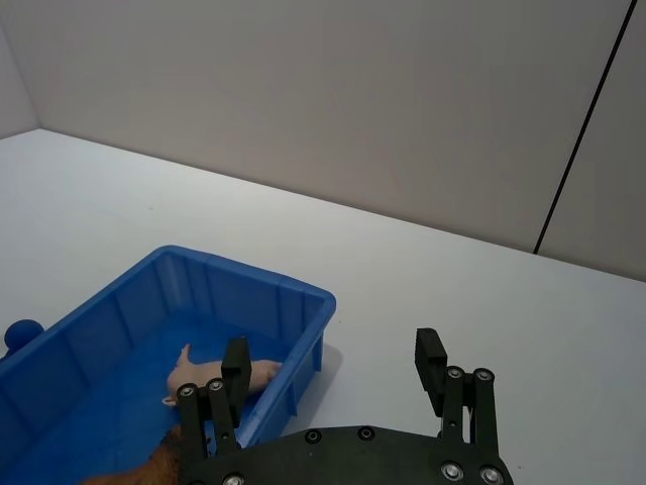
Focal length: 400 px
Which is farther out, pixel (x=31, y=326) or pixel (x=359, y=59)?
pixel (x=359, y=59)
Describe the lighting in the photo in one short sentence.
The lighting is rather dim and soft, with the wall looking greyish.
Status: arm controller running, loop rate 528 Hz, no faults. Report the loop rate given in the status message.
528 Hz
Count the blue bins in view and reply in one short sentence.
There is one blue bin.
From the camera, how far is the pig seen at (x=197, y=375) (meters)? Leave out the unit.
0.301
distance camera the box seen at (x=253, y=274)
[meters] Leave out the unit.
0.342
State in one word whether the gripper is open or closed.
Open
